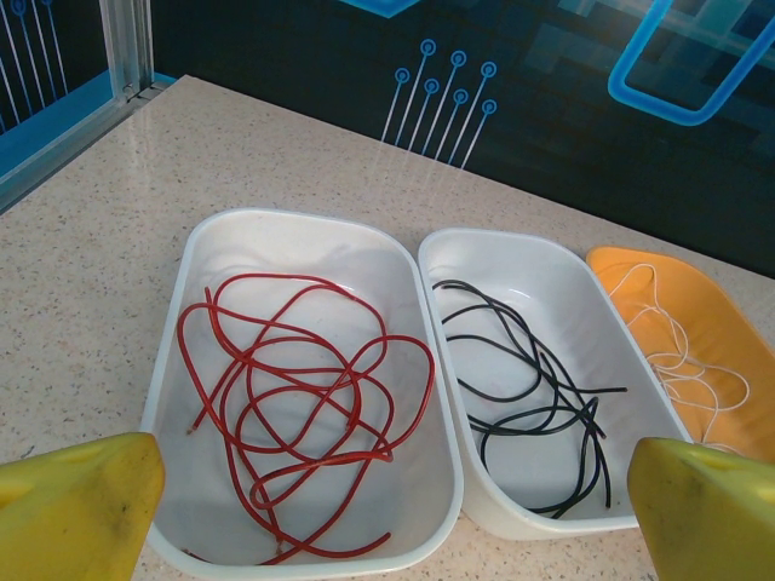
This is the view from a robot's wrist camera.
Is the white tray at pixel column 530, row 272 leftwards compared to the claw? No
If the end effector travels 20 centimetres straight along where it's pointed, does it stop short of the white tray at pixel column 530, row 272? Yes
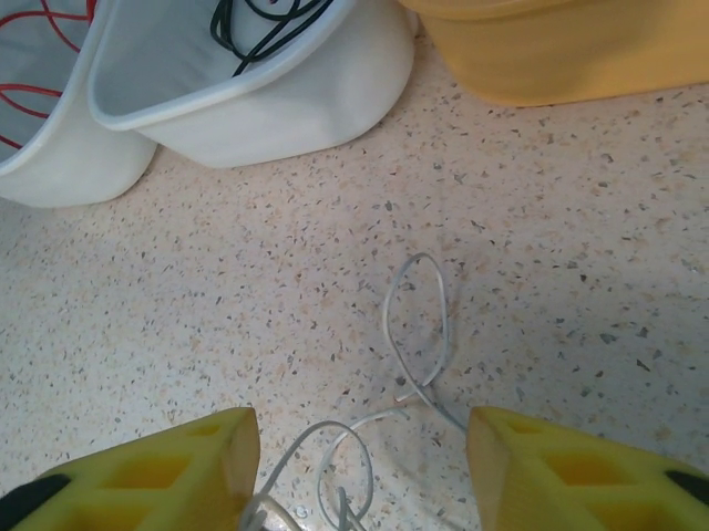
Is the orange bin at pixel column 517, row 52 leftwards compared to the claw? No
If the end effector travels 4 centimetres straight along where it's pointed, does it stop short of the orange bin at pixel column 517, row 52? Yes
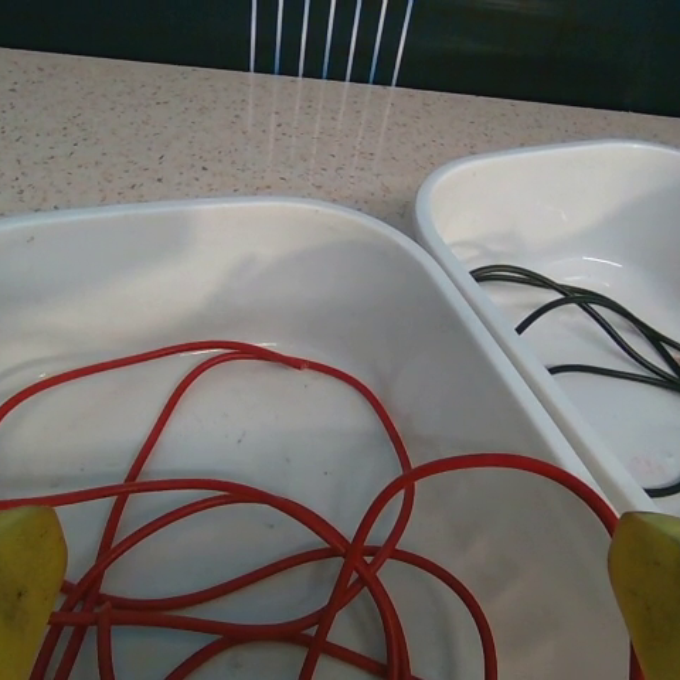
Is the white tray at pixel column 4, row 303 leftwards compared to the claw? Yes
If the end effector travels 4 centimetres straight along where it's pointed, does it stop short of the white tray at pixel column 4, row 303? Yes
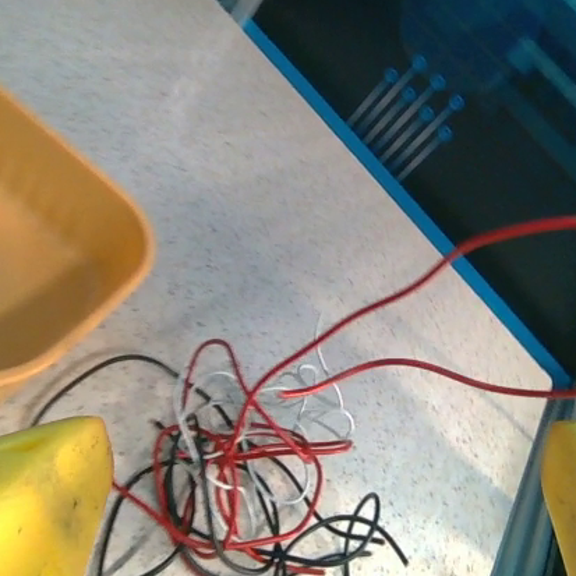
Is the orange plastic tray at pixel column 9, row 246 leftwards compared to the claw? Yes
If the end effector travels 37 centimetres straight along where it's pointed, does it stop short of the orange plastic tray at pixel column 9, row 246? No
